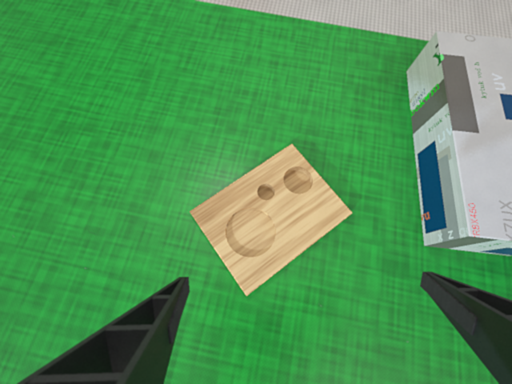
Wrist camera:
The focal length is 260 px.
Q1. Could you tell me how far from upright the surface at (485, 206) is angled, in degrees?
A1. 90

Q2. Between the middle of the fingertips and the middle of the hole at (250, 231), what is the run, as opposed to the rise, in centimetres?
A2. 4.3

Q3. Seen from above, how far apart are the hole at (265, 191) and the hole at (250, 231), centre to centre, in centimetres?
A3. 3.4

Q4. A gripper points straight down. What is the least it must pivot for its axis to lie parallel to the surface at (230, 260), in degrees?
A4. 90

